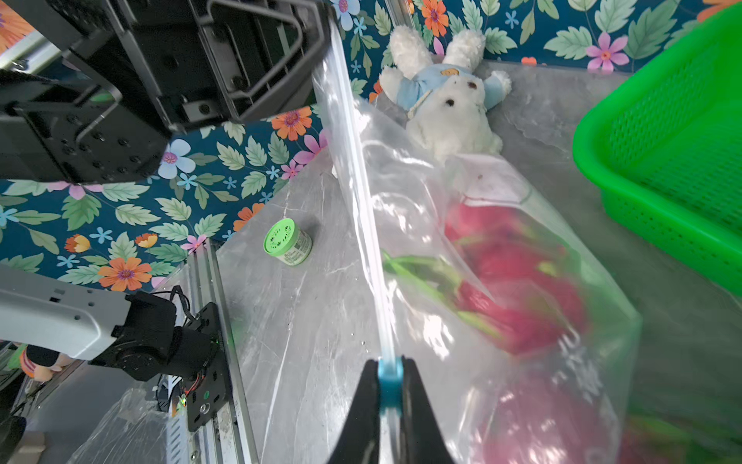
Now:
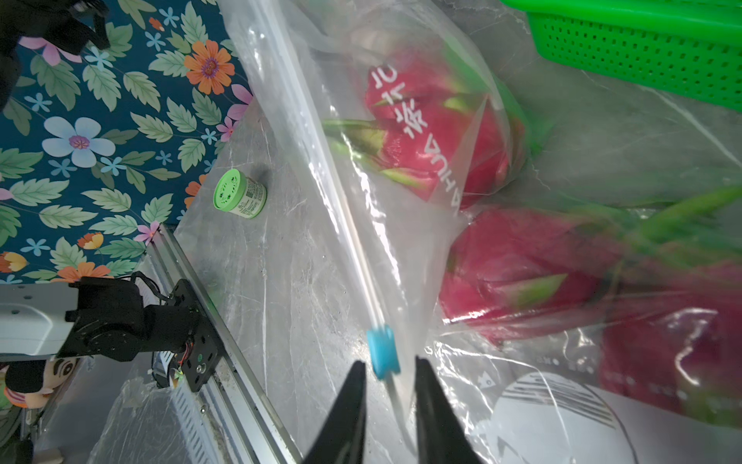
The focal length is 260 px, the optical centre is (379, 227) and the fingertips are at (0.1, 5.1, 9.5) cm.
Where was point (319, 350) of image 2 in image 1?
[325, 438]
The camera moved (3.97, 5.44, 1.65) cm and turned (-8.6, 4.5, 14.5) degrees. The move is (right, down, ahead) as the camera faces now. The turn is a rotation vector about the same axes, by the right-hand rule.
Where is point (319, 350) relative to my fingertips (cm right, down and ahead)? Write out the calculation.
Match in image 1: (325, 438)
Lens distortion: small, but non-square pixels can throw off triangulation
Estimated depth ≈ 31.4 cm
Right of the camera ≈ -7.4 cm
Down from the camera ≈ 13.9 cm
Offset = (right, down, depth) − fingertips = (-7.4, 13.9, 31.4) − (0.1, 5.1, 9.5) = (-7.5, 8.8, 21.9) cm
If I closed now, would that point be between the fingertips? no
